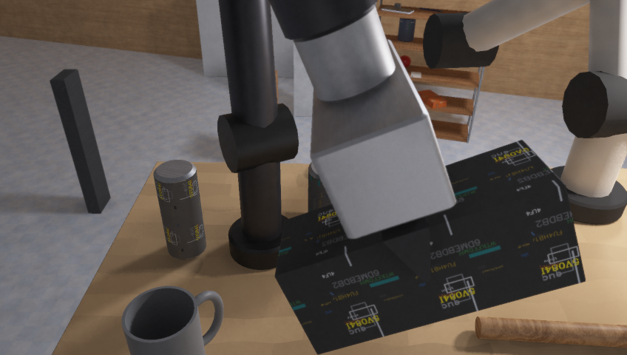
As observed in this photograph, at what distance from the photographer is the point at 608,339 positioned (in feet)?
1.758

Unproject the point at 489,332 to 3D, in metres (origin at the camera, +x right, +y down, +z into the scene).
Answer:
(0.198, 0.175, 0.542)

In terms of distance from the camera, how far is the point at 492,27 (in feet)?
2.605

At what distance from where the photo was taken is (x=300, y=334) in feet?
1.830

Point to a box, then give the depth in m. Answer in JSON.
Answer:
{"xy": [470, 255], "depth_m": 0.300}

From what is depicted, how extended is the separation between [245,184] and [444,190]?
1.297ft

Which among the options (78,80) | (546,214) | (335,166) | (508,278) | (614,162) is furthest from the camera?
(78,80)

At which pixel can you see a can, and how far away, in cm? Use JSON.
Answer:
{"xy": [180, 208], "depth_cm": 61.1}

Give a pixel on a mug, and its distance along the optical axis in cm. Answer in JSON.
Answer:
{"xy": [168, 319], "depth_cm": 50.0}

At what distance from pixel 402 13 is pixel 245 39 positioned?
213.4 cm

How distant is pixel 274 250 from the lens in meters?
0.632

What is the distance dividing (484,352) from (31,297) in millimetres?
1623

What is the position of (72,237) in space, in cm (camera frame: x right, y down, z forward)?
(-96.8, 24.2, 192.1)

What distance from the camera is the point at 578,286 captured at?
631 millimetres

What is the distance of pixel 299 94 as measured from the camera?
111.26 inches

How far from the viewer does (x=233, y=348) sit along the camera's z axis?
1.772 ft

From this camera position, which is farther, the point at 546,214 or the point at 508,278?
the point at 508,278

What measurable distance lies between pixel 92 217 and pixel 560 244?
6.752ft

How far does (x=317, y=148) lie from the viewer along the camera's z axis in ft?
0.754

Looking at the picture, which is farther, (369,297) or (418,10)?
(418,10)
